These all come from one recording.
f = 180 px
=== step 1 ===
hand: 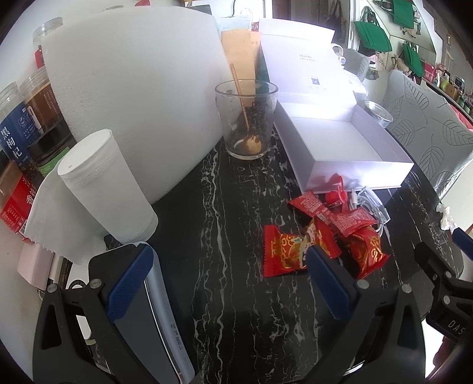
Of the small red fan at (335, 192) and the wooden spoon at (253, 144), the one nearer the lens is the small red fan.
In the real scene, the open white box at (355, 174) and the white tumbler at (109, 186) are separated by two hundred eighty-one millimetres, point to point.
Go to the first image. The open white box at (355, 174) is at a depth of two hundred three millimetres.
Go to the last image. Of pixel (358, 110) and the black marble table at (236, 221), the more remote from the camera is pixel (358, 110).
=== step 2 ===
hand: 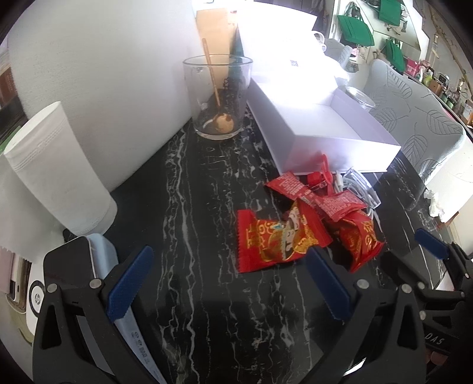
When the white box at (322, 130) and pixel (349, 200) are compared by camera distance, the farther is the white box at (322, 130).
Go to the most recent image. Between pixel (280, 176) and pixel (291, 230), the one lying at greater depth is pixel (280, 176).
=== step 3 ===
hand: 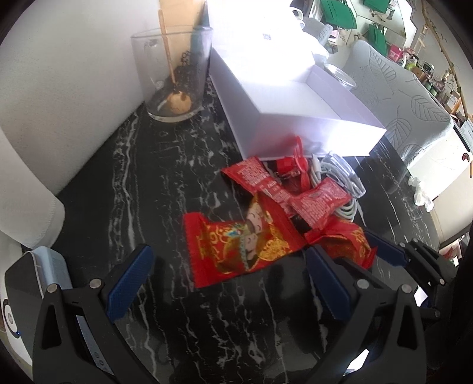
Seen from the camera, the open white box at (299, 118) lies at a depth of one hundred forty-three millimetres.
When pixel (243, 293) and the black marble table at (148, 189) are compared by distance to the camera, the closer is pixel (243, 293).
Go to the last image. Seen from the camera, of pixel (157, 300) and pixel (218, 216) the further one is pixel (218, 216).
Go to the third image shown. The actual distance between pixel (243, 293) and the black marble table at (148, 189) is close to one hundred sixteen millimetres.
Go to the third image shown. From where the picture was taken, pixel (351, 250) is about one hundred seven millimetres away.
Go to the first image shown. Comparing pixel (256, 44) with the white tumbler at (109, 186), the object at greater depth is pixel (256, 44).
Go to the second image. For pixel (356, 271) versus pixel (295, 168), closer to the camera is pixel (356, 271).
